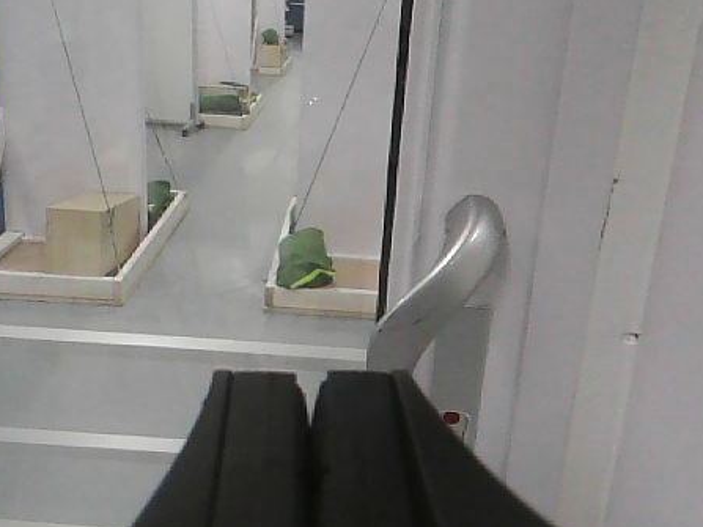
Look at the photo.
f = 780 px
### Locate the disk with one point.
I don't see the disk anywhere in the frame.

